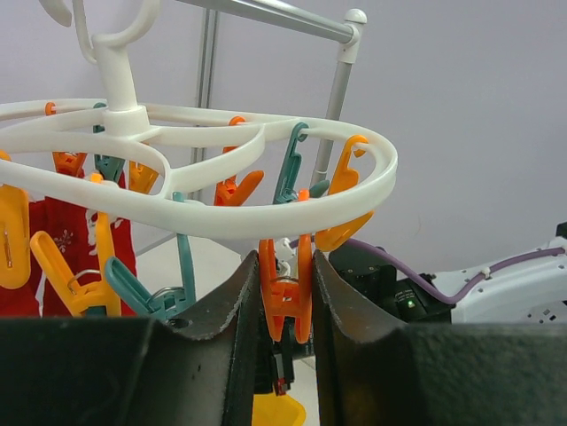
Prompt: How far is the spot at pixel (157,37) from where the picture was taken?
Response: Approximately 750 millimetres

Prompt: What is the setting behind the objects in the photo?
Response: The setting appears to be an indoor space with a plain, pale grey wall in the background.

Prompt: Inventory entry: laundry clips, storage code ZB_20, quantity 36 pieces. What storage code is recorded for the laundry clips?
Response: The storage code recorded for the laundry clips is ZB_20.

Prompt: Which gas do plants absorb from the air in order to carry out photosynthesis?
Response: Plants absorb carbon dioxide from the air in order to carry out photosynthesis.

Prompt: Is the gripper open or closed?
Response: Nearly closed, around a clip.

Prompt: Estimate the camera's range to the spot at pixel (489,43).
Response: Approximately 609 millimetres

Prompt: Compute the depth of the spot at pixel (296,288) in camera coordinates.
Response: Approximately 143 millimetres

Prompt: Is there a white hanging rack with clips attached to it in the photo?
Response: Yes, a white hanging rack with clips attached to it is visible.

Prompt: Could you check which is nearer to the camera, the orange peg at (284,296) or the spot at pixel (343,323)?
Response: The spot at pixel (343,323)

